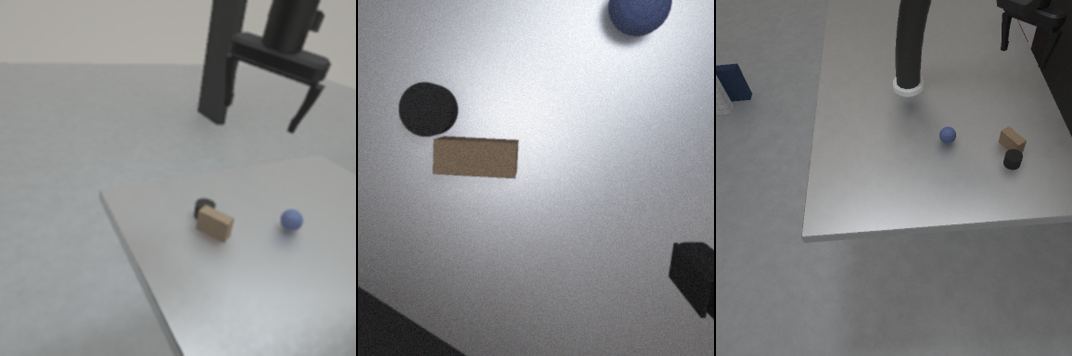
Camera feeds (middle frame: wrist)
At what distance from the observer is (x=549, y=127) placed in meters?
0.36

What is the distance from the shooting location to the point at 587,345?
0.38 m

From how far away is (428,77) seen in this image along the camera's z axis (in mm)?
348

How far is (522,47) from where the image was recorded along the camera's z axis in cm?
34.6

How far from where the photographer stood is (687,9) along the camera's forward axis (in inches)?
13.55

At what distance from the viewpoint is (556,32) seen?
0.34 metres

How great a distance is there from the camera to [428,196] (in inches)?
14.27

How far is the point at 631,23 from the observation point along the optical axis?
31.2cm
